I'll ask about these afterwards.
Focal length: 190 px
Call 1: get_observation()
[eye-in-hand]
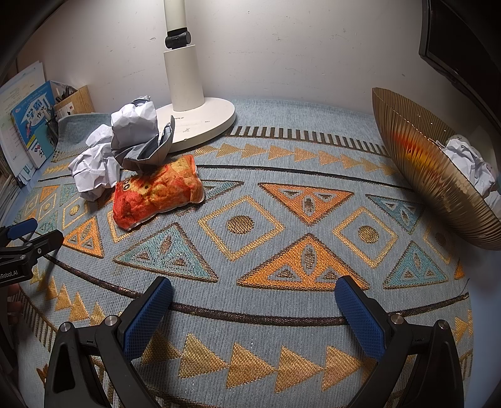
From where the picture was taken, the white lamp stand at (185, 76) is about 19.6cm away.
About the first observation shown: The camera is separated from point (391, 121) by 12.0cm.
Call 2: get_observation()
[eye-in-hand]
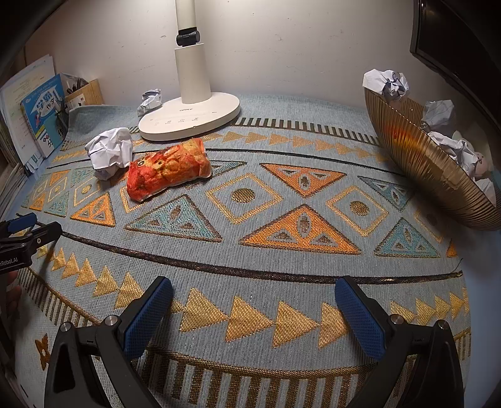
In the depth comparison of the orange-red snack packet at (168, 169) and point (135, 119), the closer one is the orange-red snack packet at (168, 169).
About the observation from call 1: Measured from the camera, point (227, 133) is 21.4cm away.
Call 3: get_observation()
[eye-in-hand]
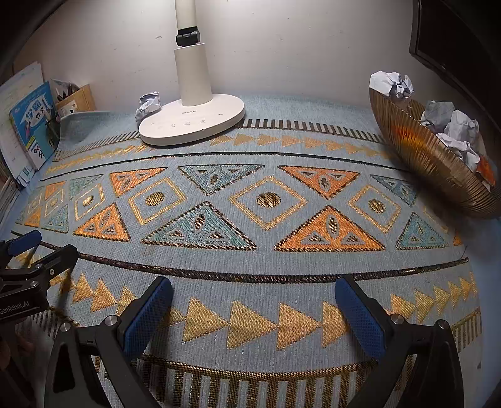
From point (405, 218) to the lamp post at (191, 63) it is 37.2cm.
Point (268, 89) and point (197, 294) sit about 40.1cm from each other.
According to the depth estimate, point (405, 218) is 13.9cm from the camera.
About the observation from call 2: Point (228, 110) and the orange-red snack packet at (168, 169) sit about 13.2cm from each other.
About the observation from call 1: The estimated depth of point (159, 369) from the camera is 7.6cm.
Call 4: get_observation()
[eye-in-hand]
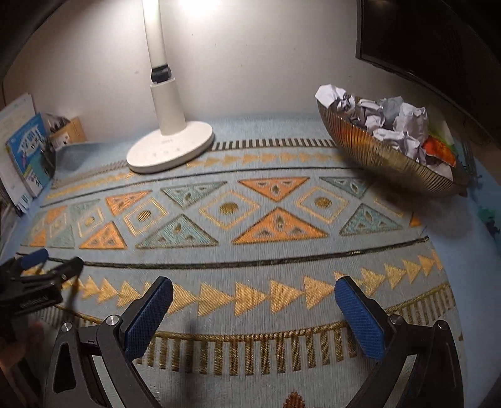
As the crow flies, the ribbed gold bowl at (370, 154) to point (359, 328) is 17.2cm.
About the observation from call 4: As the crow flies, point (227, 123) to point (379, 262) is 34.5cm.
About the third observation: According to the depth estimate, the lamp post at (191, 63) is 23.3cm from the camera.
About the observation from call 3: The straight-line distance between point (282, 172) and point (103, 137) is 33.9cm.
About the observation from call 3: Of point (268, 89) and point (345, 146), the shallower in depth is point (345, 146).
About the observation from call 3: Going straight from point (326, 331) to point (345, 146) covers 20.4cm.
